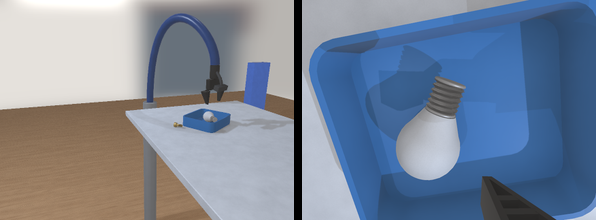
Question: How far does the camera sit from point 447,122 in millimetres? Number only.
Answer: 138

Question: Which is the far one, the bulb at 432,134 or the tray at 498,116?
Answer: tray

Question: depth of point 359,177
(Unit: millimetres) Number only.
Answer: 153

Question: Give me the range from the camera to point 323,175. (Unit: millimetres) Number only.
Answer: 197

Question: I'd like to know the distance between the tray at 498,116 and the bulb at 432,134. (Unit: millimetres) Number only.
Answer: 74

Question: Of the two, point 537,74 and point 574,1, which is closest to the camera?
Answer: point 574,1

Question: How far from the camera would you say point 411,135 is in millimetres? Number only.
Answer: 135

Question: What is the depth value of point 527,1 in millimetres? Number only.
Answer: 113

